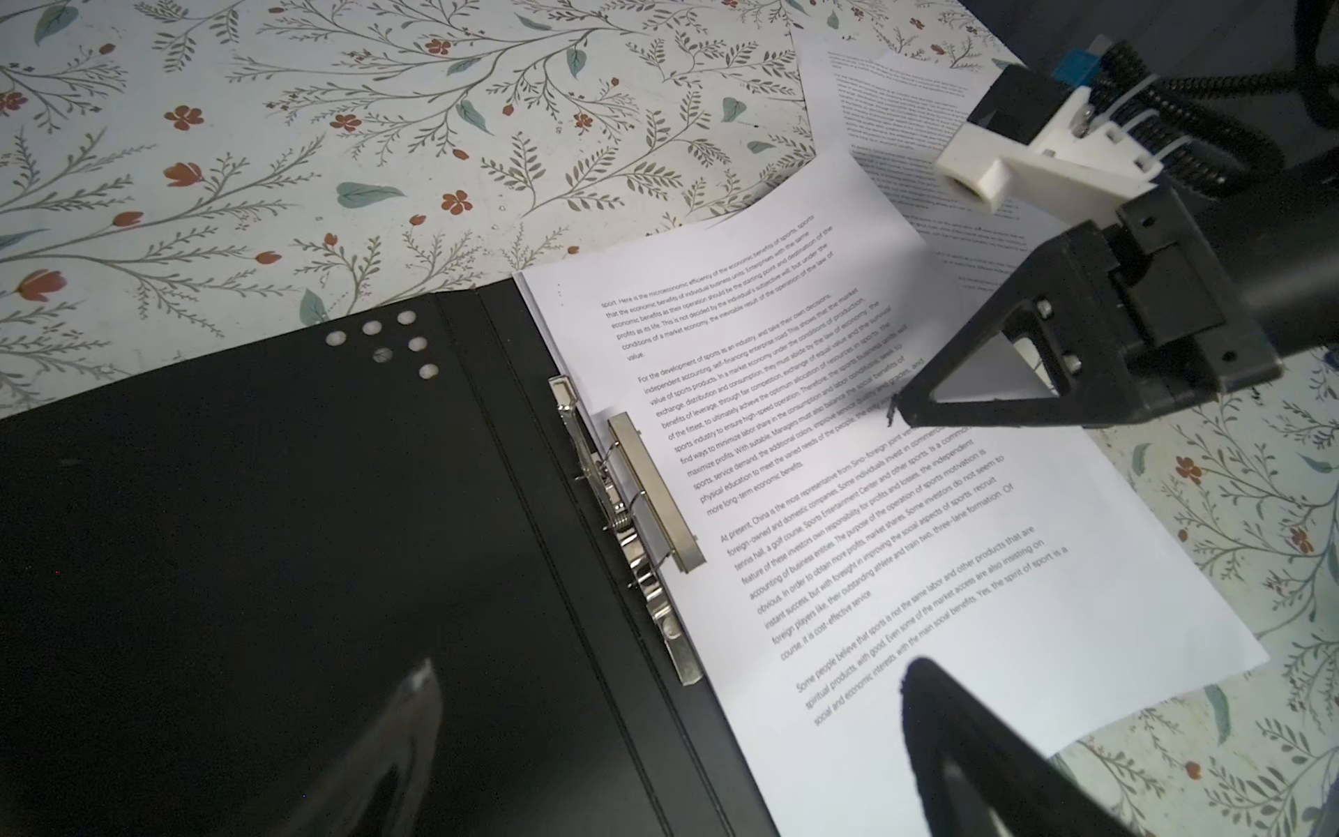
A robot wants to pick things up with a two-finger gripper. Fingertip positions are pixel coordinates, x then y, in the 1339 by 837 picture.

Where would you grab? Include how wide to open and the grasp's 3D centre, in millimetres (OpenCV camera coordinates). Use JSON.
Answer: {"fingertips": [[612, 518], [678, 483]], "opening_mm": 33, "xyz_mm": [-11, 34, 208]}

